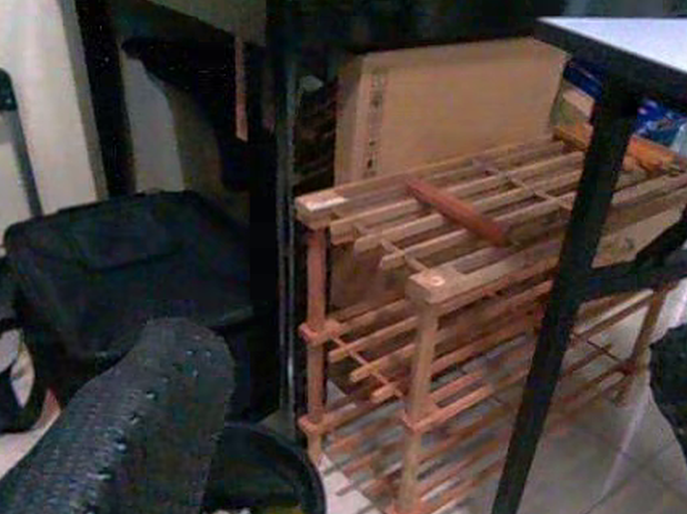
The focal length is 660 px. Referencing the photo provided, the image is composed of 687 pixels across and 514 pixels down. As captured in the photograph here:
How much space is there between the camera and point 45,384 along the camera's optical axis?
1.054 m

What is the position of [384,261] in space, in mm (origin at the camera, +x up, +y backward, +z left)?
(-5, -696, -45)

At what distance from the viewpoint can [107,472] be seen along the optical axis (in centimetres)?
6.7

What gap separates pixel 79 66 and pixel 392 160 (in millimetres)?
733

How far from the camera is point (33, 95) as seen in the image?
131.9 centimetres

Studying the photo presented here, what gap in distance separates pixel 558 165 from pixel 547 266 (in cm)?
25.5

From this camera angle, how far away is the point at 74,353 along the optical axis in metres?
0.886

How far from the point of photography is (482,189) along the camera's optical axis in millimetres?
857

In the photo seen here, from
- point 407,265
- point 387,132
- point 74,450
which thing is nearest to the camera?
point 74,450

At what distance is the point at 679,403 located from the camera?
91 millimetres

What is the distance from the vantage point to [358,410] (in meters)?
0.991

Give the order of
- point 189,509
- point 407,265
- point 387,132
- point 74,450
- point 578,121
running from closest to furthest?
point 74,450
point 189,509
point 407,265
point 387,132
point 578,121

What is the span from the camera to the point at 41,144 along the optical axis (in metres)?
1.360

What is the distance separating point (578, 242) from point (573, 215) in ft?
0.086

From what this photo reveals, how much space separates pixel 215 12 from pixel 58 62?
2.095 ft

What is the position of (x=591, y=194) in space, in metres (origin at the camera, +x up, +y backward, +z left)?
(0.057, -0.571, -0.222)

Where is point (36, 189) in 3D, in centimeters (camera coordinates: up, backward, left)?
(13.0, -134.4, 59.2)

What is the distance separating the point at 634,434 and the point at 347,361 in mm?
518

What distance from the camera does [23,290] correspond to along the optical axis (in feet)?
3.457

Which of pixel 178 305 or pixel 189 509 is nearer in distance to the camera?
pixel 189 509

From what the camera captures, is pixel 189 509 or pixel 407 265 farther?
pixel 407 265

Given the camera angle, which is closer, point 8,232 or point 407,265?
point 407,265

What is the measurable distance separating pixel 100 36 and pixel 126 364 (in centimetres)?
131.5
